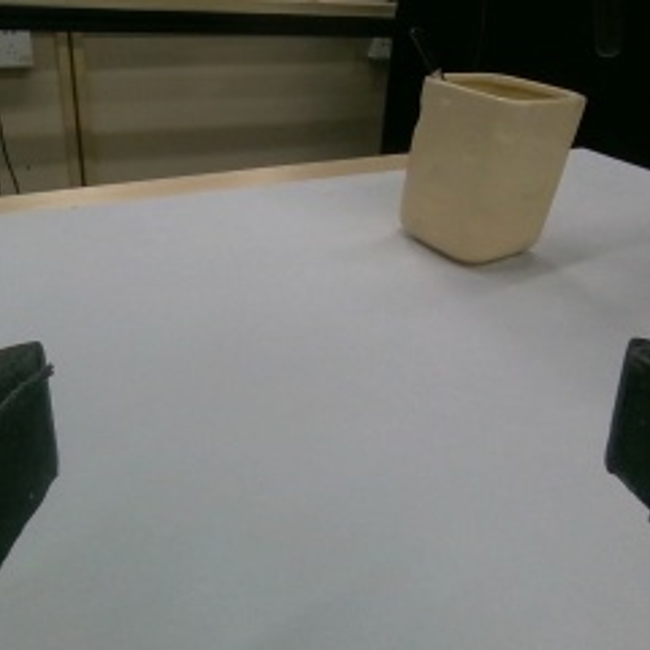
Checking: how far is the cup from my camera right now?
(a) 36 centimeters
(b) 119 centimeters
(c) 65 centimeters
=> a
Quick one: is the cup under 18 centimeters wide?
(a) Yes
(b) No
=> a
